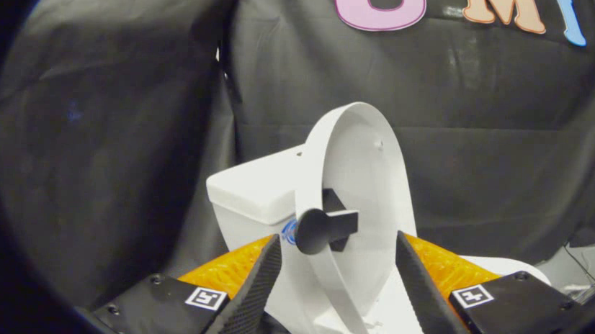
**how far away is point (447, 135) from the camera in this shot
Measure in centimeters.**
55.7 cm

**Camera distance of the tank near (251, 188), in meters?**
0.249 m

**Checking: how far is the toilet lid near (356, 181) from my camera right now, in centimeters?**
36.9 cm

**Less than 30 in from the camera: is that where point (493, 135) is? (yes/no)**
Yes

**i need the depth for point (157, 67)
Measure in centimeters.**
40.4 cm

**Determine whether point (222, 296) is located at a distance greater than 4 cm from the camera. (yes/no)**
Yes

